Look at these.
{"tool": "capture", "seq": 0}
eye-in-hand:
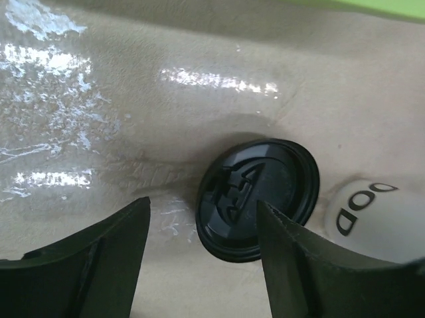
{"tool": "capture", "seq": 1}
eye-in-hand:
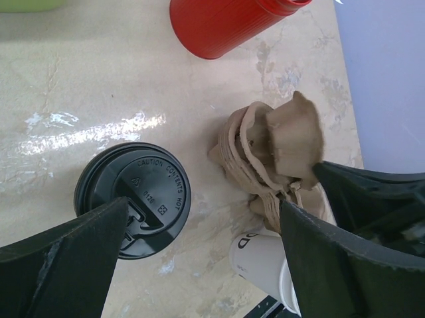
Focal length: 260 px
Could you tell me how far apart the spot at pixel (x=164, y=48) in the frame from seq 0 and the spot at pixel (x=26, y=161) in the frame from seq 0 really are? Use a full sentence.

The spot at pixel (x=26, y=161) in the frame from seq 0 lies at a distance from the spot at pixel (x=164, y=48) in the frame from seq 0 of about 10.0 cm.

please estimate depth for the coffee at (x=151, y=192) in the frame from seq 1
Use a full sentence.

From where the picture was taken, the coffee at (x=151, y=192) in the frame from seq 1 is about 19.6 cm away.

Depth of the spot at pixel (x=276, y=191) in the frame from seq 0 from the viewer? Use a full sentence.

The range from the camera to the spot at pixel (x=276, y=191) in the frame from seq 0 is 18.9 cm.

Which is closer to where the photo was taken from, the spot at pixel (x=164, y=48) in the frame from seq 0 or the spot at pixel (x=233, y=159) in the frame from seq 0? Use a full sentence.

Of the spot at pixel (x=164, y=48) in the frame from seq 0 and the spot at pixel (x=233, y=159) in the frame from seq 0, the camera is closer to the spot at pixel (x=164, y=48) in the frame from seq 0.

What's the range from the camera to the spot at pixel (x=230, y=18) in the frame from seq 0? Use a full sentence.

Along the camera's viewing axis, the spot at pixel (x=230, y=18) in the frame from seq 0 is 15.1 cm out.

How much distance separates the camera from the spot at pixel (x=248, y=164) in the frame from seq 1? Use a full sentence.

The range from the camera to the spot at pixel (x=248, y=164) in the frame from seq 1 is 31.3 cm.

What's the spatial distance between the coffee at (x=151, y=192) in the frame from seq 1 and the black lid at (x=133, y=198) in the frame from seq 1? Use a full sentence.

The vector from the coffee at (x=151, y=192) in the frame from seq 1 to the black lid at (x=133, y=198) in the frame from seq 1 has a length of 1.4 cm.

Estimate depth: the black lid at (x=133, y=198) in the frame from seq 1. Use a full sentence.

Measured from the camera, the black lid at (x=133, y=198) in the frame from seq 1 is 18.9 cm away.

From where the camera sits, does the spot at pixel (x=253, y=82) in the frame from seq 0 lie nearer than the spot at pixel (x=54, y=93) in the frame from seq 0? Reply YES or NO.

NO

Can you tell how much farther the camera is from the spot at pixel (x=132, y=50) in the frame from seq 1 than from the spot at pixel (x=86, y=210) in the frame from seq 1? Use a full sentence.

The additional distance from the camera to the spot at pixel (x=132, y=50) in the frame from seq 1, beyond the spot at pixel (x=86, y=210) in the frame from seq 1, is 13.9 cm.

